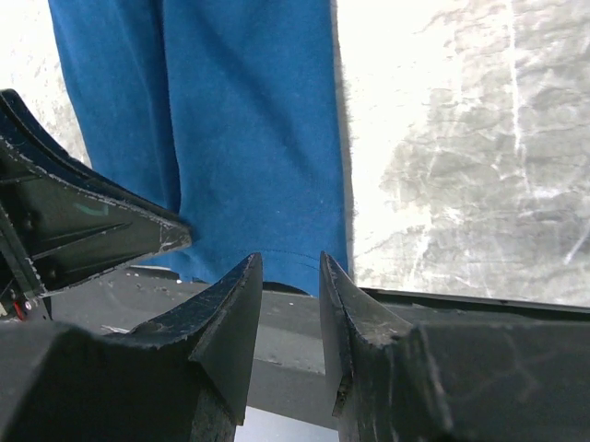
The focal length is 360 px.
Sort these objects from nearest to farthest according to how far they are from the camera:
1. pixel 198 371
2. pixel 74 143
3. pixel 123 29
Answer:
1. pixel 198 371
2. pixel 123 29
3. pixel 74 143

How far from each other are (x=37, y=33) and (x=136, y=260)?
8.25 inches

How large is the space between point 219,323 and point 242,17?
0.176m

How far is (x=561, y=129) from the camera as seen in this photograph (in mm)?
156

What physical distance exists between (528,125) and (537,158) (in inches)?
0.63

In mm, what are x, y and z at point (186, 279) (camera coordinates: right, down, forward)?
(-92, 48, 288)

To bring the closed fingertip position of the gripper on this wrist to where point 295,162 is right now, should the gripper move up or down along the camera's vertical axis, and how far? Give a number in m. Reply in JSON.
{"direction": "up", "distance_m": 0.051}

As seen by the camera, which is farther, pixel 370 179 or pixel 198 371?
pixel 370 179

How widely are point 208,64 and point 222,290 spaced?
15.7 cm

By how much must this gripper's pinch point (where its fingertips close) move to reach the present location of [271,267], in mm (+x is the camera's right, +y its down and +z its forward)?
(-16, 14, 95)

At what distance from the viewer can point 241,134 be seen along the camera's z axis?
218mm

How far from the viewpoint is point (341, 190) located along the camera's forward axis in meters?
0.209

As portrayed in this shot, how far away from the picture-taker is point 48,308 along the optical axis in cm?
40.9

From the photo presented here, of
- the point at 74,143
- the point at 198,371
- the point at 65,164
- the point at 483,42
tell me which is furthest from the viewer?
the point at 74,143

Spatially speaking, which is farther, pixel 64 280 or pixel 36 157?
pixel 64 280

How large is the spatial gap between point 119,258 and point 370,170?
5.91 inches

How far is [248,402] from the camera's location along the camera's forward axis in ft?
1.014

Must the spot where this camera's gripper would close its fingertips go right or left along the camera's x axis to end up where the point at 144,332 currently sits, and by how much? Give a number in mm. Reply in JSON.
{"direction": "left", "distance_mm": 26}

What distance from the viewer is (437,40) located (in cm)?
16.5

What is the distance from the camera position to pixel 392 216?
0.203 metres

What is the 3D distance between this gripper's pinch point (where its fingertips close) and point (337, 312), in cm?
6.2

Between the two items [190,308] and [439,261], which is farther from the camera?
[439,261]

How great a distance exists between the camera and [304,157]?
0.683 feet

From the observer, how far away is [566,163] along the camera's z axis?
0.160 m

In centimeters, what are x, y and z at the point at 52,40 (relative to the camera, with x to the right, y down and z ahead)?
(-18.9, -13.5, 27.1)

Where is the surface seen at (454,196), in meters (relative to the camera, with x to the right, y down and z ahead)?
(0.078, -0.012, 0.185)
